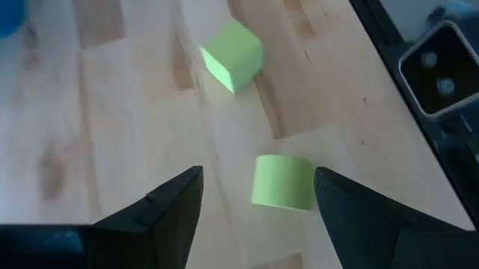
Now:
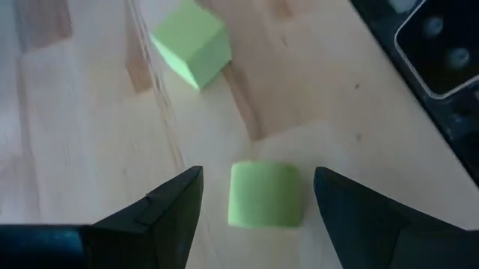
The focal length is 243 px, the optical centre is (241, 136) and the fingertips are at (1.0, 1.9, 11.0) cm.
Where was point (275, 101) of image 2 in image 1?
[295, 107]
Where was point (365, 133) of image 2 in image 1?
[368, 140]
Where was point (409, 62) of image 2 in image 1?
[408, 86]
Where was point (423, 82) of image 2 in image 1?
[419, 103]
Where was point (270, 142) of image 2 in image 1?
[289, 140]
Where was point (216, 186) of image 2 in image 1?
[242, 173]
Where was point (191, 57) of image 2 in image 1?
[232, 67]
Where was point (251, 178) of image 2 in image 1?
[272, 169]
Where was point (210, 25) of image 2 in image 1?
[250, 42]
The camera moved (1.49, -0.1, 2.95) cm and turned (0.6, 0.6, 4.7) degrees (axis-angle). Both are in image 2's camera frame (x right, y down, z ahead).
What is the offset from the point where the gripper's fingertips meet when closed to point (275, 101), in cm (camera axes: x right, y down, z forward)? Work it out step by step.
Same point in image 1: (295, 107)
Lens distortion: small
With the camera's turn undone = (295, 107) rotated by (-0.6, -0.6, -4.7) degrees = (290, 105)
Shift in x = 290 - 275 = 15 px
Pixels from centre = 290 - 241 = 49 px
Depth = (focal length * move right - pixels from centre * move ahead) / shift = (243 * 1.49 - 49 * 2.95) / 15 = (362.07 - 144.55) / 15 = 217.52 / 15 = 14.5 cm
Right of the camera = (x - centre x) * depth / focal length = (275 - 241) * 14.5 / 243 = 2.0 cm
Down from the camera = (y - centre y) * depth / focal length = (101 - 136) * 14.5 / 243 = -2.1 cm
Offset = (right, down, depth) - fingertips = (2.0, -2.1, 14.5) - (1.0, 1.9, 11.0) = (1.0, -4.0, 3.5) cm
Is that point where the fingertips would close? no
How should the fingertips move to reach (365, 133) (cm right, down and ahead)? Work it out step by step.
Same point in image 1: (368, 140)
Lens distortion: small
With the camera's turn undone = (368, 140) rotated by (-0.6, -0.6, -4.7) degrees = (365, 132)
Shift in y = 132 - 133 = -1 px, too small to triangulate
Depth by eye: about 12.8 cm
Right of the camera = (x - centre x) * depth / focal length = (365 - 241) * 12.8 / 243 = 6.5 cm
Down from the camera = (y - centre y) * depth / focal length = (133 - 136) * 12.8 / 243 = -0.2 cm
Offset = (right, down, depth) - fingertips = (6.5, -0.2, 12.8) - (1.0, 1.9, 11.0) = (5.5, -2.1, 1.8) cm
Is that point where the fingertips would close? no
